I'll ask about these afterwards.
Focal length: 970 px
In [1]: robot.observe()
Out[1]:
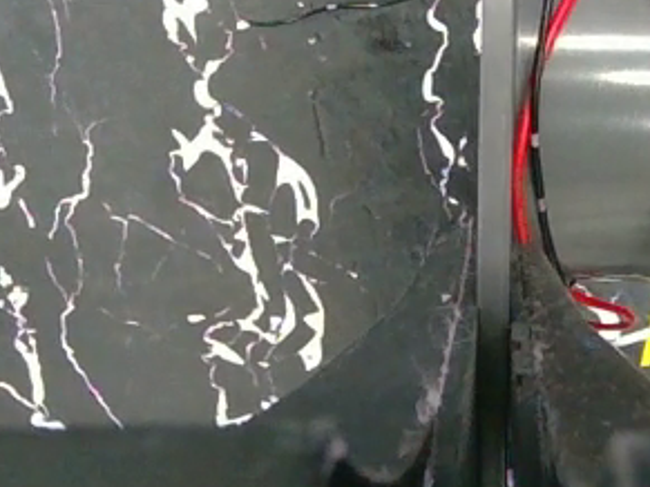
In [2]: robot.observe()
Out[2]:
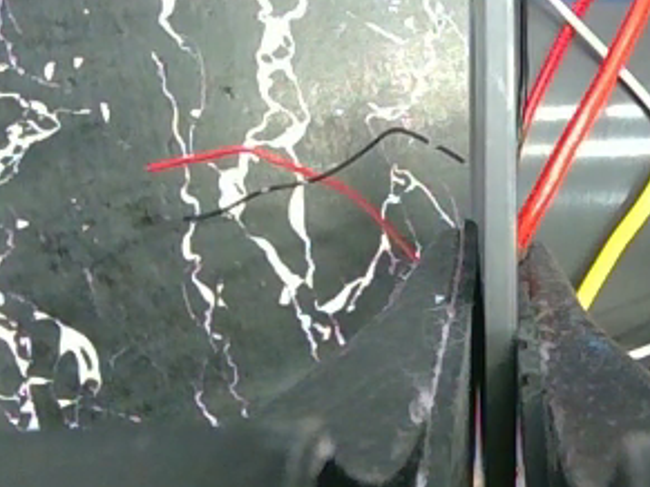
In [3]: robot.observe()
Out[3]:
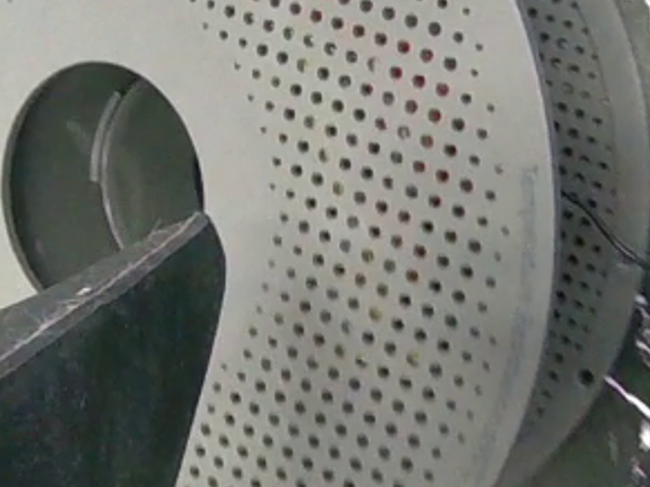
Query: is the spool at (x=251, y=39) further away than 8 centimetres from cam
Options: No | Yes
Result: Yes
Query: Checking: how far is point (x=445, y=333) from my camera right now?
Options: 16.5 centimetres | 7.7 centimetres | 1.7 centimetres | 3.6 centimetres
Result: 16.5 centimetres
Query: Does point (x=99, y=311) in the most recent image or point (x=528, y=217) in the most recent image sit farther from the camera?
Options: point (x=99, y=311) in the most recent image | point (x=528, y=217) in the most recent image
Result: point (x=528, y=217) in the most recent image
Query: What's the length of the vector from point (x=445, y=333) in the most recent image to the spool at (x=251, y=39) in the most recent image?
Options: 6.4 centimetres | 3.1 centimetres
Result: 6.4 centimetres
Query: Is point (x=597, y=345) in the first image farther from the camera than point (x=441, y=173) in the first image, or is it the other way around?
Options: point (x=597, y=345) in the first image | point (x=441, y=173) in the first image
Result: point (x=441, y=173) in the first image
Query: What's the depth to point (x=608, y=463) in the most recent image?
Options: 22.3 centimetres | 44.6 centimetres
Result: 22.3 centimetres
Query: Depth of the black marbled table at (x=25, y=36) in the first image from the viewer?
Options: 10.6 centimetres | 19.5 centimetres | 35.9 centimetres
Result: 35.9 centimetres
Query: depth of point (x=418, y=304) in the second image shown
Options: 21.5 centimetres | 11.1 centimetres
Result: 11.1 centimetres
